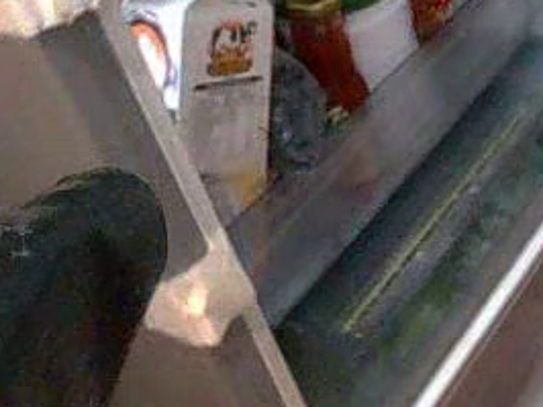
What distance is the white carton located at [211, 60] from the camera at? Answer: Looks like 50.1 centimeters.
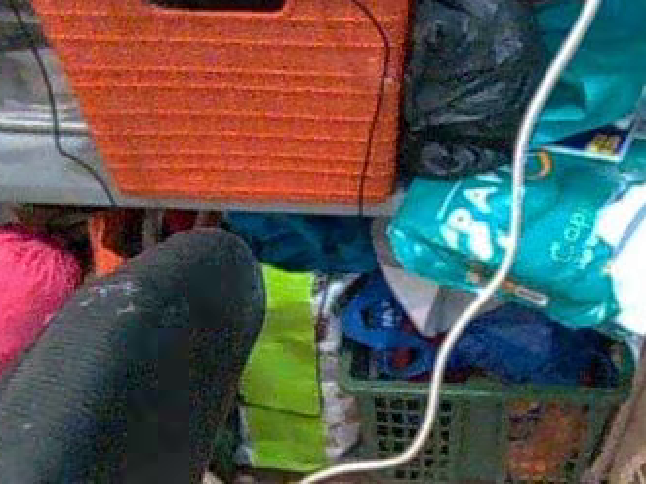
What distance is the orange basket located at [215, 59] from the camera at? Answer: Looks like 61.5 centimeters.
